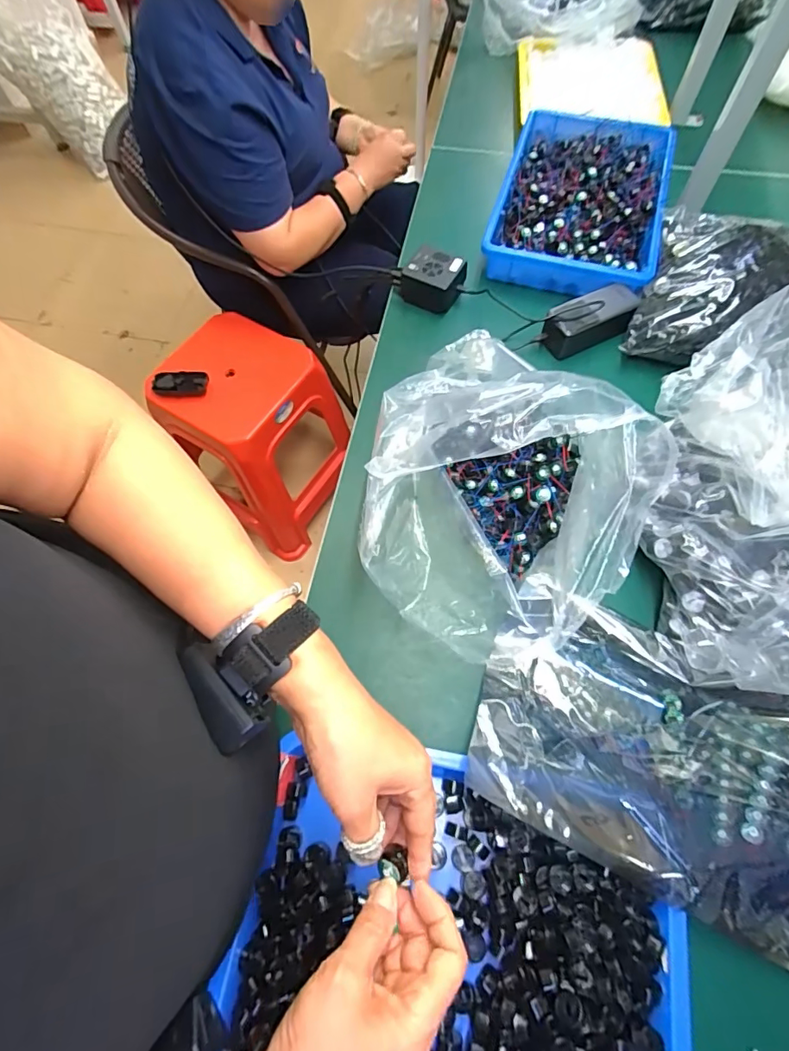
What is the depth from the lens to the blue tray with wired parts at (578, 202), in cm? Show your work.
Opposite edges: (589, 117), (563, 295)
True size across the line of sight ≈ 28.4 cm
Size in the image = √((589 - 563)² + (295 - 117)²) = 180 px
Focal length ≈ 490 px
Distance = focal length · true size / size in the image = 490 · 28.4 / 180 = 77.3 cm
